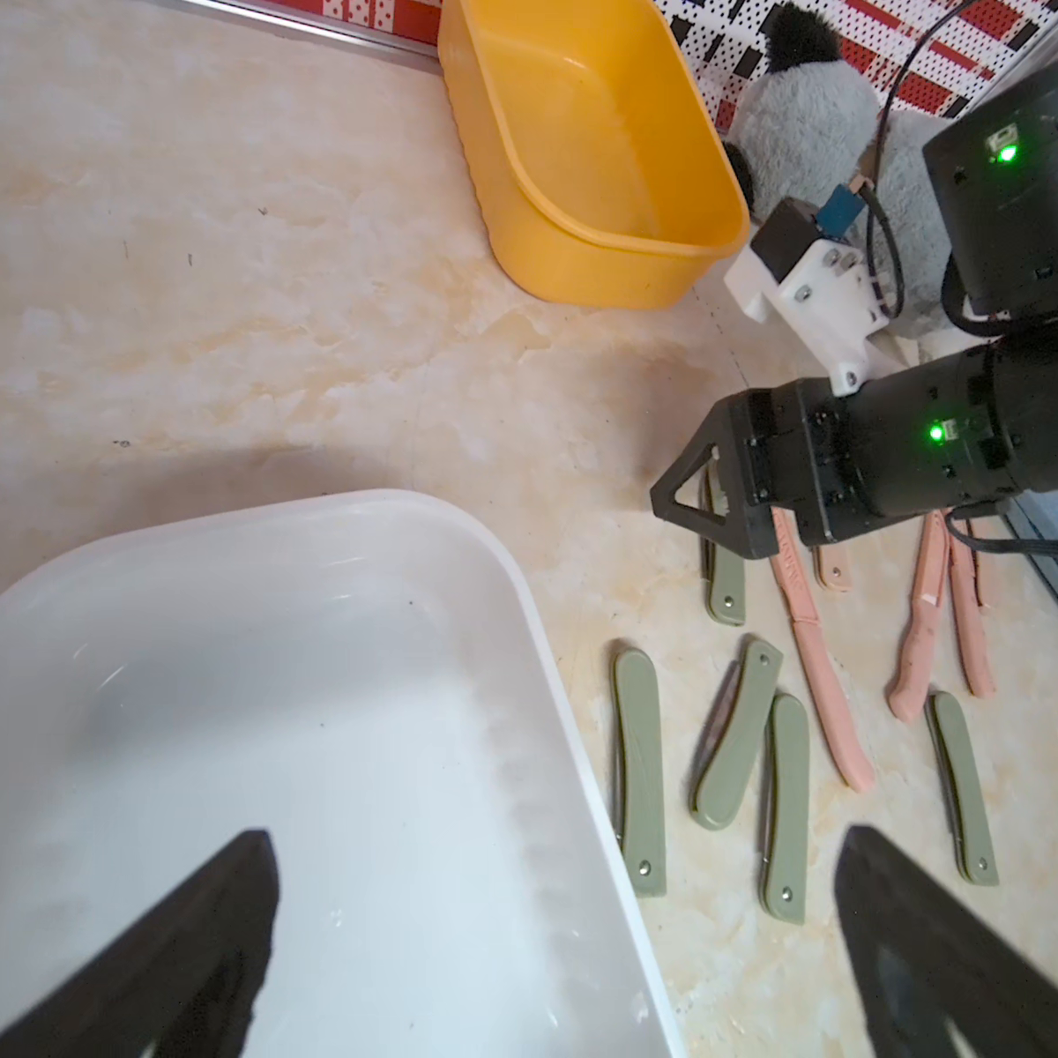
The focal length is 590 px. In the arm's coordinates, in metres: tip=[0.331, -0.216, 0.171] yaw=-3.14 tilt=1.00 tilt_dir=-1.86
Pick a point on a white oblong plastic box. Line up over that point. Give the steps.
White oblong plastic box: at (289, 670)
Spot straight below the gripper: (384, 851)
Gap right in the picture: about -0.045 m
Gap up in the picture: about 0.060 m
Picture right, in the arm's axes = (cos(yaw), sin(yaw)) = (cos(-3.14), sin(-3.14)) = (-1.000, -0.002)
Picture up, in the arm's axes = (-sin(yaw), cos(yaw)) = (0.002, -1.000)
Move = gap right * picture right + gap up * picture up = -0.045 * (-1.000, -0.002) + 0.060 * (0.002, -1.000) = (0.045, -0.060) m
New position = tip + move = (0.331, -0.216) + (0.045, -0.060) = (0.376, -0.276) m
Length of the move = sqrt(0.045^2 + (-0.060)^2) = 0.075 m
Lined up before moving (within 0.02 m)? 0.075 >= 0.02, so no
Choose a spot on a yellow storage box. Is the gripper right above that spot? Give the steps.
Yellow storage box: at (607, 189)
Spot straight below the gripper: (384, 851)
Gap right in the picture: about 0.106 m
Gap up in the picture: about 0.394 m
Picture right, in the arm's axes = (cos(yaw), sin(yaw)) = (cos(-3.14), sin(-3.14)) = (-1.000, -0.002)
Picture up, in the arm's axes = (-sin(yaw), cos(yaw)) = (0.002, -1.000)
Move = gap right * picture right + gap up * picture up = 0.106 * (-1.000, -0.002) + 0.394 * (0.002, -1.000) = (-0.105, -0.394) m
New position = tip + move = (0.331, -0.216) + (-0.105, -0.394) = (0.226, -0.610) m
Length of the move = sqrt((-0.105)^2 + (-0.394)^2) = 0.408 m
Lined up (within 0.02 m)? 0.408 >= 0.02, so no
